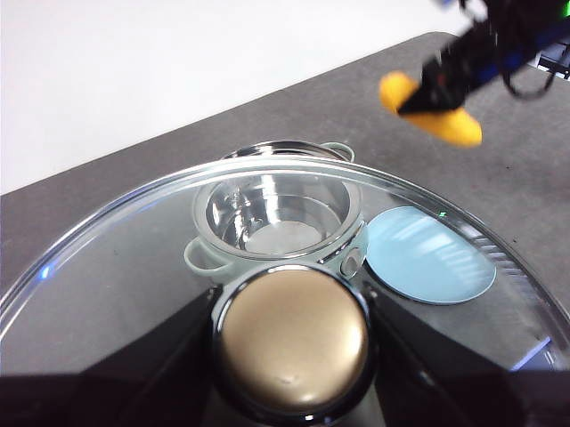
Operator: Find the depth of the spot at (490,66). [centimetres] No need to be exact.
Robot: 40
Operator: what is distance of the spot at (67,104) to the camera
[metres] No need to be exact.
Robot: 0.78
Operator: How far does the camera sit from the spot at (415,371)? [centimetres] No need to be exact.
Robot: 9
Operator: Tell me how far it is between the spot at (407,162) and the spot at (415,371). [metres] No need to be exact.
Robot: 0.74
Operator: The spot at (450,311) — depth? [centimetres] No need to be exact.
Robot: 56
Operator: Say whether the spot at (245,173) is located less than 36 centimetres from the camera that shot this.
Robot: yes
